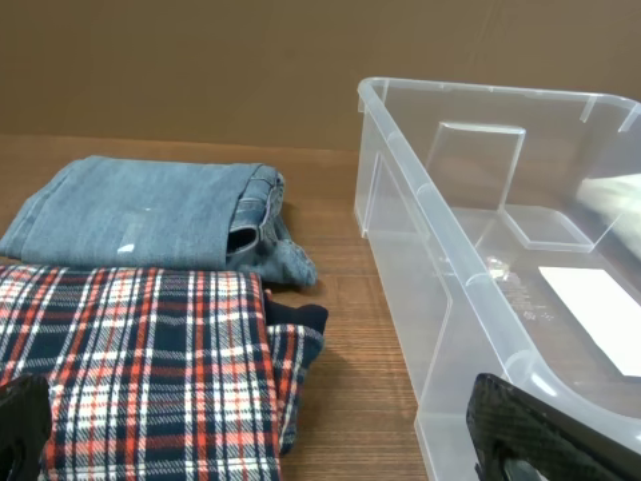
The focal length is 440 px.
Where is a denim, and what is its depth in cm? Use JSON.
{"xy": [120, 213], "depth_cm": 37.0}
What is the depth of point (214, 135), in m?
0.611
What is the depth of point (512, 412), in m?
0.079
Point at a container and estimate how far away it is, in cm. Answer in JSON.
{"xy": [521, 181], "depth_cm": 47.9}
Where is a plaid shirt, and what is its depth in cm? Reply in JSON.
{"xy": [144, 340], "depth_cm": 25.5}
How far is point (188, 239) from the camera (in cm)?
34.1
